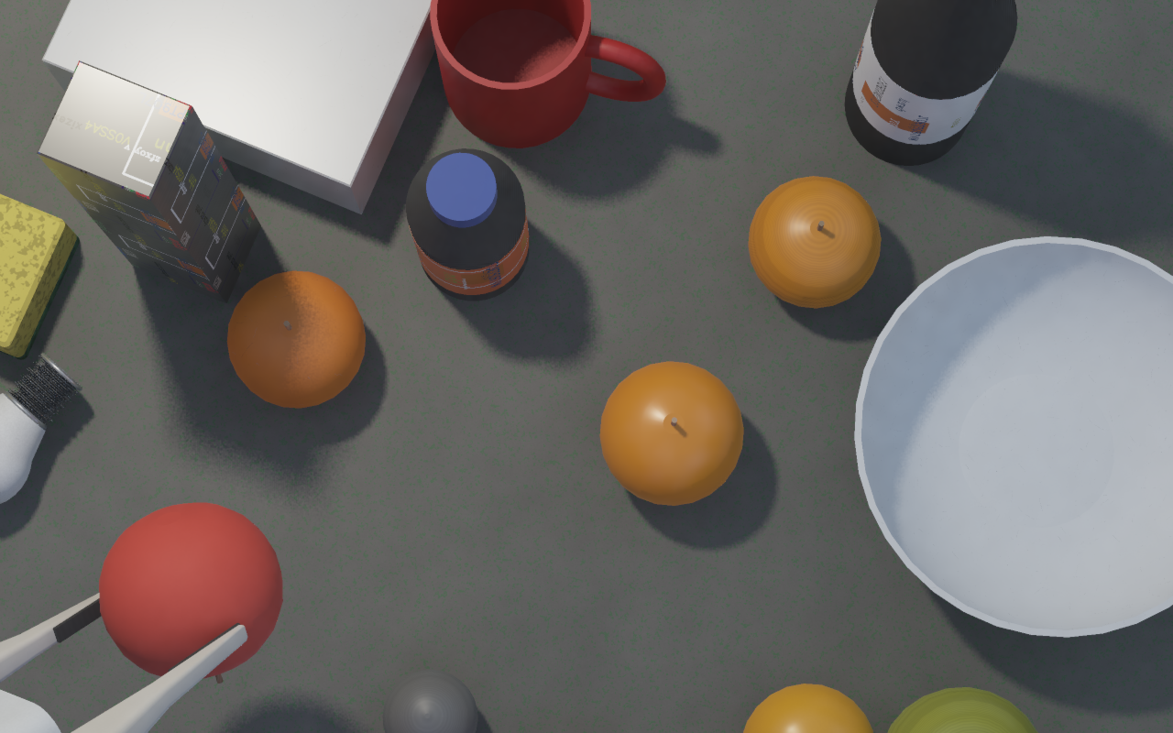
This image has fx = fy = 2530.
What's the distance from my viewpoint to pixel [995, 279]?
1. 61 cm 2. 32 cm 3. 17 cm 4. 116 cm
4.
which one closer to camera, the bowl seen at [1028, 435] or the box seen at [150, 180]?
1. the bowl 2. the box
2.
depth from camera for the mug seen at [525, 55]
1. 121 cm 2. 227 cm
1.
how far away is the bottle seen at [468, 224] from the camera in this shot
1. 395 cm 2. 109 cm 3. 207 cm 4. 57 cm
2.
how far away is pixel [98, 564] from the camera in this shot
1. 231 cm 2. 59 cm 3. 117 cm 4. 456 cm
3.
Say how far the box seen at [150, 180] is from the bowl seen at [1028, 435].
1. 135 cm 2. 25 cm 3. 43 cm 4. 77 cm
3.
